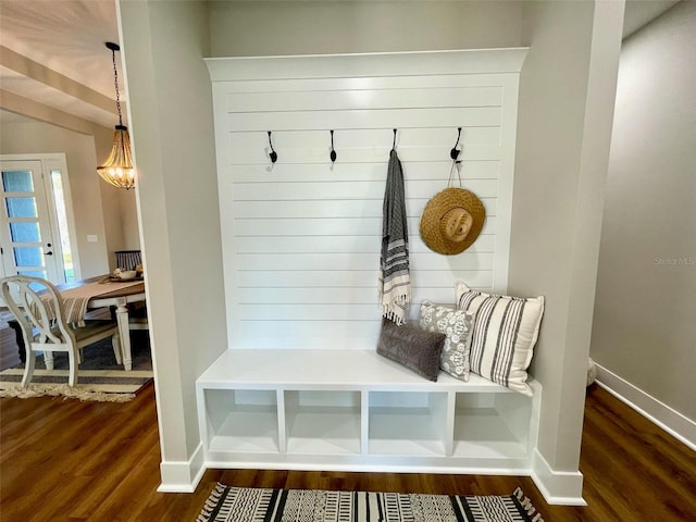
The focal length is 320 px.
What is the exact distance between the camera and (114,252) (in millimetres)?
4867

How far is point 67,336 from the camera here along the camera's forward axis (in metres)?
2.58

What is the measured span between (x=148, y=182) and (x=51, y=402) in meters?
2.22

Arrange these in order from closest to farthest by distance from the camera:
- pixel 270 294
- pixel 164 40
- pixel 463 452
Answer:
pixel 164 40 → pixel 463 452 → pixel 270 294

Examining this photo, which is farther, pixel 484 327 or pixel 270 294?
pixel 270 294

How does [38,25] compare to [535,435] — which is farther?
[38,25]

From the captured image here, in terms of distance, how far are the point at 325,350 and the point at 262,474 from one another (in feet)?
2.40

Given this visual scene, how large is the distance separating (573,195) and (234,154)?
180cm

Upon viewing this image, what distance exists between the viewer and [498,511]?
1468mm

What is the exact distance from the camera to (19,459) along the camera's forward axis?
1839mm

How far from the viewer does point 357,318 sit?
206 cm

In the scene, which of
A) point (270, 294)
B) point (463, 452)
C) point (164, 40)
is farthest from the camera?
point (270, 294)

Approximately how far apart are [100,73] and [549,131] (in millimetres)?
4051

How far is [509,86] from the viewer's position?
1.82m

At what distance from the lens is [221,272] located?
2.01 metres

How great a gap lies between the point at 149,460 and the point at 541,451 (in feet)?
6.94

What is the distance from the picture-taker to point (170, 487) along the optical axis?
5.26 feet

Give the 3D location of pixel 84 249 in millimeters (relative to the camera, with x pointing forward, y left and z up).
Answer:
(4738, 3904, 169)

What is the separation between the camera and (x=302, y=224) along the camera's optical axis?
2.00 m

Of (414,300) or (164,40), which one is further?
(414,300)

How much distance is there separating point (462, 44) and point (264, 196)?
56.9 inches

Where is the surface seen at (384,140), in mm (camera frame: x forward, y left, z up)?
(1910, -217, 717)

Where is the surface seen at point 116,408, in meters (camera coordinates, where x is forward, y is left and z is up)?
(2.32, 1.68, -1.07)
